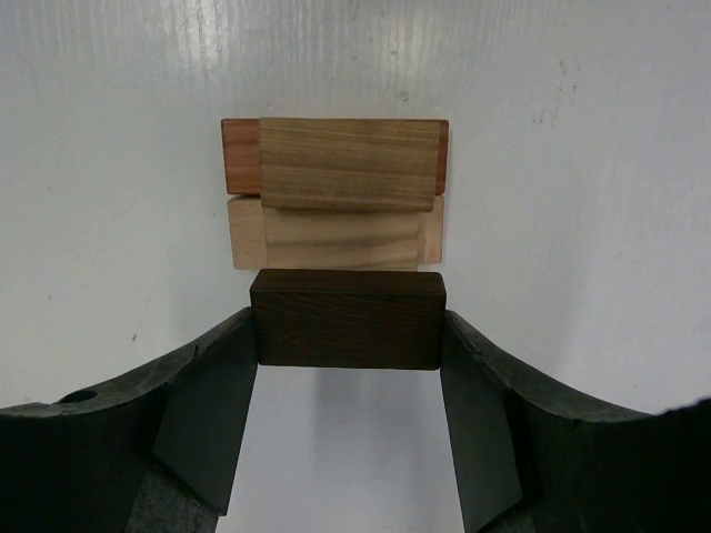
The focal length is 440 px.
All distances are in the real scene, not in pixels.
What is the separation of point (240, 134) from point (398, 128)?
0.214ft

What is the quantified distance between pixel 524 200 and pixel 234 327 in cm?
13.8

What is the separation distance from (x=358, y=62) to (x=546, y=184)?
3.81 inches

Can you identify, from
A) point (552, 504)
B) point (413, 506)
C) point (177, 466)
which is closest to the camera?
point (552, 504)

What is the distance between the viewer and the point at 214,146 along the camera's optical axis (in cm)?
18.5

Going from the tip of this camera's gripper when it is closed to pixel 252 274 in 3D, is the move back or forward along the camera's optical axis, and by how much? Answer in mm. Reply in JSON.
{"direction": "forward", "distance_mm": 54}

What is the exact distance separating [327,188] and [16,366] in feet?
0.621

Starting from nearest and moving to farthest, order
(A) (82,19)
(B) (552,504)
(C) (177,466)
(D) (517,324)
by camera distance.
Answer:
1. (B) (552,504)
2. (C) (177,466)
3. (A) (82,19)
4. (D) (517,324)

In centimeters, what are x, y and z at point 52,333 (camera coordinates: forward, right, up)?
(20.9, -15.1, -3.4)

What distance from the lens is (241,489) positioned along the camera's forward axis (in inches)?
9.47

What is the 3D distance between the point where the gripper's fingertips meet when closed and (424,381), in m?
0.092

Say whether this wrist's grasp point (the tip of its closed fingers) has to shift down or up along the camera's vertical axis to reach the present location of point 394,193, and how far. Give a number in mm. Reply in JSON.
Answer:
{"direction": "up", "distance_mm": 43}

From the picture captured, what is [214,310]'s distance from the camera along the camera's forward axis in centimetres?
20.8

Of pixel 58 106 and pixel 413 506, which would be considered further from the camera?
pixel 413 506

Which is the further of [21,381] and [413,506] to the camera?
[413,506]

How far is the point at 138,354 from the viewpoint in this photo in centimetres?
21.4

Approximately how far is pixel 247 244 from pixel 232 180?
27mm

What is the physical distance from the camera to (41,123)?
0.180m

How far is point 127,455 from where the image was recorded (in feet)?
0.221

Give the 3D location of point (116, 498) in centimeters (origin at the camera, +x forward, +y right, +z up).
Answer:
(6.7, -3.8, -3.6)

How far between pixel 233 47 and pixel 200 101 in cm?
2.6

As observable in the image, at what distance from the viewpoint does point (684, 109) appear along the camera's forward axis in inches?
7.28

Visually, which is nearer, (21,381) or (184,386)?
(184,386)

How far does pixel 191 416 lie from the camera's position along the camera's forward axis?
91mm

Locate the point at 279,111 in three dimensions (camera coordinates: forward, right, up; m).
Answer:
(0.181, -0.035, 0.063)

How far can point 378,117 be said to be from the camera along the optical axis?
0.183 metres

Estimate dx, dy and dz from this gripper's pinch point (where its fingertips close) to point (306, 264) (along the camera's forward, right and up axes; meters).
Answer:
(0.022, -0.018, 0.018)
